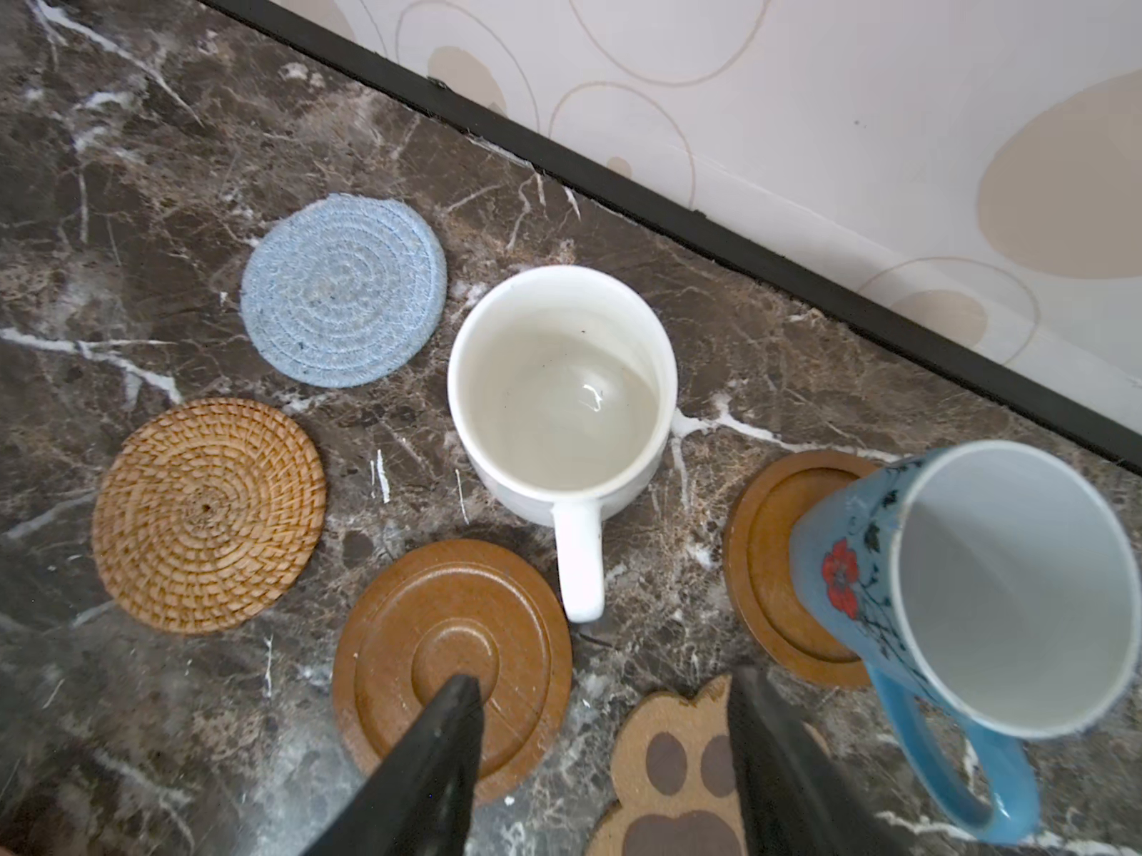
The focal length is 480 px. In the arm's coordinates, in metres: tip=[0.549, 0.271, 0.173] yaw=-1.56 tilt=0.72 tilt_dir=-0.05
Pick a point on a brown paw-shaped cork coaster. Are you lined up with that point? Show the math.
Brown paw-shaped cork coaster: at (674, 815)
Where the gripper would land if lowered straight down: (587, 631)
Error right in the picture ≈ 0.042 m
Error up in the picture ≈ -0.083 m
Picture right, in the arm's axes = (cos(yaw), sin(yaw)) = (cos(-1.56), sin(-1.56)) = (0.011, -1.000)
Picture up, in the arm's axes = (-sin(yaw), cos(yaw)) = (1.000, 0.011)
Move = error right * picture right + error up * picture up = 0.042 * (0.011, -1.000) + (-0.083) * (1.000, 0.011) = (-0.083, -0.043) m
New position = tip + move = (0.549, 0.271) + (-0.083, -0.043) = (0.466, 0.228) m
Distance to move = sqrt((-0.083)^2 + (-0.043)^2) = 0.093 m
Lined up (within 0.02 m)? 0.093 >= 0.02, so no
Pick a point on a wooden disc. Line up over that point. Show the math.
Wooden disc: at (460, 608)
Where the gripper would land if lowered straight down: (587, 631)
Error right in the picture ≈ -0.059 m
Error up in the picture ≈ 0.004 m
Picture right, in the arm's axes = (cos(yaw), sin(yaw)) = (cos(-1.56), sin(-1.56)) = (0.011, -1.000)
Picture up, in the arm's axes = (-sin(yaw), cos(yaw)) = (1.000, 0.011)
Move = error right * picture right + error up * picture up = -0.059 * (0.011, -1.000) + 0.004 * (1.000, 0.011) = (0.003, 0.059) m
New position = tip + move = (0.549, 0.271) + (0.003, 0.059) = (0.552, 0.330) m
Distance to move = sqrt(0.003^2 + 0.059^2) = 0.059 m
Lined up before moving (within 0.02 m)? 0.059 >= 0.02, so no
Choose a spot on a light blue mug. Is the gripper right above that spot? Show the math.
Light blue mug: at (1017, 557)
Where the gripper would land if lowered straight down: (587, 631)
Error right in the picture ≈ 0.155 m
Error up in the picture ≈ 0.024 m
Picture right, in the arm's axes = (cos(yaw), sin(yaw)) = (cos(-1.56), sin(-1.56)) = (0.011, -1.000)
Picture up, in the arm's axes = (-sin(yaw), cos(yaw)) = (1.000, 0.011)
Move = error right * picture right + error up * picture up = 0.155 * (0.011, -1.000) + 0.024 * (1.000, 0.011) = (0.026, -0.155) m
New position = tip + move = (0.549, 0.271) + (0.026, -0.155) = (0.575, 0.116) m
Distance to move = sqrt(0.026^2 + (-0.155)^2) = 0.157 m
Lined up (within 0.02 m)? 0.157 >= 0.02, so no
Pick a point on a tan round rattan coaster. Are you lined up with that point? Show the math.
Tan round rattan coaster: at (208, 515)
Where the gripper would land if lowered straight down: (587, 631)
Error right in the picture ≈ -0.184 m
Error up in the picture ≈ 0.045 m
Picture right, in the arm's axes = (cos(yaw), sin(yaw)) = (cos(-1.56), sin(-1.56)) = (0.011, -1.000)
Picture up, in the arm's axes = (-sin(yaw), cos(yaw)) = (1.000, 0.011)
Move = error right * picture right + error up * picture up = -0.184 * (0.011, -1.000) + 0.045 * (1.000, 0.011) = (0.043, 0.184) m
New position = tip + move = (0.549, 0.271) + (0.043, 0.184) = (0.592, 0.455) m
Distance to move = sqrt(0.043^2 + 0.184^2) = 0.189 m
Lined up (within 0.02 m)? 0.189 >= 0.02, so no
